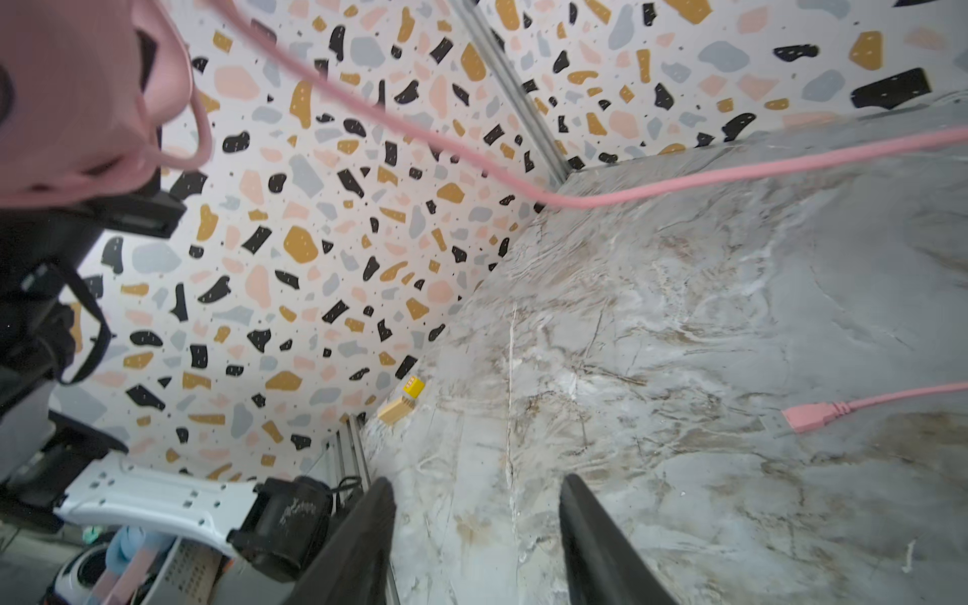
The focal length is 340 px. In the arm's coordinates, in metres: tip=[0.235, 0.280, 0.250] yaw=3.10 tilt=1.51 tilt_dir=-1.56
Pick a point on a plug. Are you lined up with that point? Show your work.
Plug: at (809, 417)
Going straight down, the gripper lands: below the picture
Offset right in the picture ≈ 0.130 m
Offset up in the picture ≈ 0.108 m
Picture right, in the arm's axes = (cos(yaw), sin(yaw)) = (cos(3.10), sin(3.10)) = (-0.999, 0.042)
Picture up, in the arm's axes = (-sin(yaw), cos(yaw)) = (-0.042, -0.999)
Move = offset right * picture right + offset up * picture up = 0.130 * (-0.999, 0.042) + 0.108 * (-0.042, -0.999) = (-0.134, -0.102) m
Target = tip + move = (0.235, 0.280) + (-0.134, -0.102) = (0.101, 0.178) m
Distance to move = sqrt((-0.134)^2 + (-0.102)^2) = 0.168 m
Lined up (within 0.02 m)? 0.168 >= 0.02, so no
